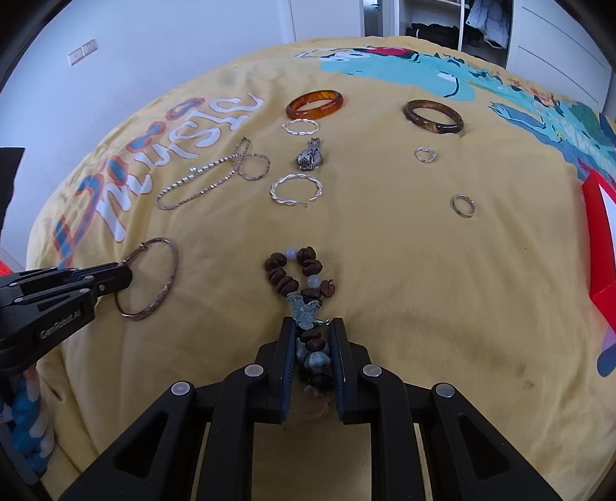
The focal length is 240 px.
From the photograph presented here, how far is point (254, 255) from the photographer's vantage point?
0.484ft

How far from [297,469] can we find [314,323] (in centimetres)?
7.6

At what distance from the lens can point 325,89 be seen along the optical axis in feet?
0.982

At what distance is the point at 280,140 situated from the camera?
231 mm

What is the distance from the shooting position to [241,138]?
0.790 ft

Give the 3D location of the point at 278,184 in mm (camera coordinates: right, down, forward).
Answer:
(-24, -53, 187)

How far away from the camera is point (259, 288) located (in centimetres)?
13.4

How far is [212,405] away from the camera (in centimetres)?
6.1

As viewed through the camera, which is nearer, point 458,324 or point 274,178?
point 458,324

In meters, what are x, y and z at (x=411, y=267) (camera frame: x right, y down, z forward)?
(0.061, 0.010, 0.131)

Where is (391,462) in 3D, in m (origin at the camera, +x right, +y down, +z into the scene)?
(0.019, 0.048, 0.036)

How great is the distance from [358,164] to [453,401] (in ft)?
0.603

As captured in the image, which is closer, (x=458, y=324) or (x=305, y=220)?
(x=458, y=324)

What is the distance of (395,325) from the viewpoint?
0.371 ft

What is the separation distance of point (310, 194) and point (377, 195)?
0.163 feet

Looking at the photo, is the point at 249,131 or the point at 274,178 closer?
the point at 274,178

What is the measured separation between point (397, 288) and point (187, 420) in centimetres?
11.7

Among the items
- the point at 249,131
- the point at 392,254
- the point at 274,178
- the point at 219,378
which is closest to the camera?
the point at 219,378

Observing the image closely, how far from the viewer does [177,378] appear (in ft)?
0.344

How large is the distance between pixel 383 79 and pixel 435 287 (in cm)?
37.1

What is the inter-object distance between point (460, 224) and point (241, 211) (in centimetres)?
16.0

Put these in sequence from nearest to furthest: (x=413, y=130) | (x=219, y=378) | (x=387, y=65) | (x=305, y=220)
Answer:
(x=219, y=378)
(x=305, y=220)
(x=413, y=130)
(x=387, y=65)

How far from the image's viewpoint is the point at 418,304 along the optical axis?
11.8cm
